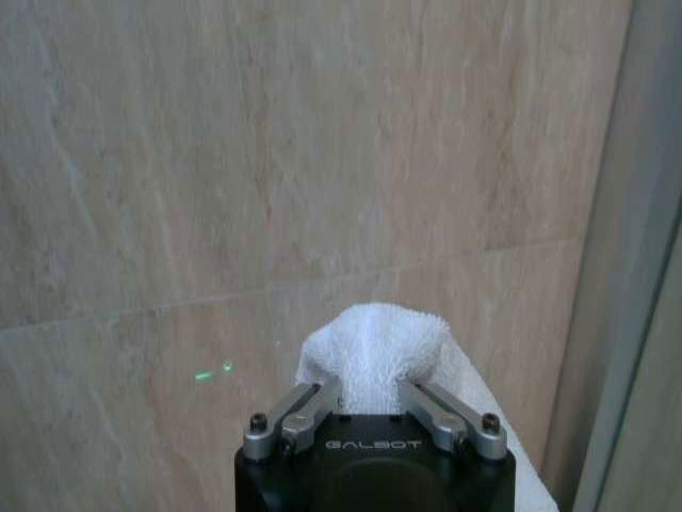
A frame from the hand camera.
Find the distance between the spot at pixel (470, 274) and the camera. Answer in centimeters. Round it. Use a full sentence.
The distance between the lens and the spot at pixel (470, 274) is 27 centimeters.

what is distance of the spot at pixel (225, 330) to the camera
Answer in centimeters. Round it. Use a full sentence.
The spot at pixel (225, 330) has a depth from the camera of 25 centimeters.

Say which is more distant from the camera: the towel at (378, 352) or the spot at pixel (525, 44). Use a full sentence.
When the towel at (378, 352) and the spot at pixel (525, 44) are compared by camera distance, the farther is the spot at pixel (525, 44).

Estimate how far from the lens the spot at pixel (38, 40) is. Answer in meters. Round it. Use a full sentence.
The spot at pixel (38, 40) is at a depth of 0.18 meters.

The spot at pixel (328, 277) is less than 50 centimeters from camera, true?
yes

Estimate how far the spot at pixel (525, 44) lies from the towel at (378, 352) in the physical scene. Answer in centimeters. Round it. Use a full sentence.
As the crow flies, the towel at (378, 352) to the spot at pixel (525, 44) is 17 centimeters.

